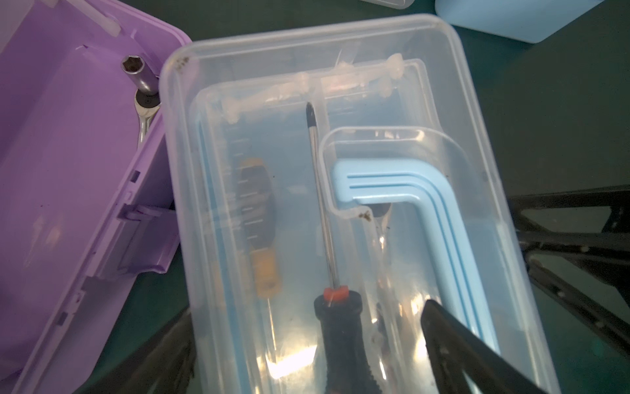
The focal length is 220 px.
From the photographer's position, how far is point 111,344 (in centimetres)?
18.1

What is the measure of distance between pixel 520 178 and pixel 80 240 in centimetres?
42.6

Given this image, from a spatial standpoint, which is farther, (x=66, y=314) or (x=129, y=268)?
(x=129, y=268)

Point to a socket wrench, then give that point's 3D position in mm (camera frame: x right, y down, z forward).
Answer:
(143, 89), at (-142, -81, 183)

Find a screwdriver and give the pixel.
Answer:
(327,239)

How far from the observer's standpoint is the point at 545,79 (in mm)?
256

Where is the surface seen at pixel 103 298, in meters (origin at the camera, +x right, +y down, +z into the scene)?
(-0.142, 0.067, 0.149)

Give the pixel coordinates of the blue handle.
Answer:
(426,211)

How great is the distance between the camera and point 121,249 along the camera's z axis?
0.139m

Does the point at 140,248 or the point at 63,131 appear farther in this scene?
the point at 63,131

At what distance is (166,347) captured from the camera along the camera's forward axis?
0.072m

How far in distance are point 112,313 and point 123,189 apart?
10.6cm

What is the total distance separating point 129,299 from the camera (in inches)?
7.33

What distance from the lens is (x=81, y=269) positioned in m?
0.123

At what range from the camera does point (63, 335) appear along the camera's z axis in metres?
0.122

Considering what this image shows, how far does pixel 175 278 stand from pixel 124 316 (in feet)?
0.156

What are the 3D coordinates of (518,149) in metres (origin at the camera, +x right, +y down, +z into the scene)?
(0.225, -0.045, 0.240)

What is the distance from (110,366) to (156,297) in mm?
59

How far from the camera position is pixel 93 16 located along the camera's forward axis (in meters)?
0.146

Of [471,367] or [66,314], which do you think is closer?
[471,367]
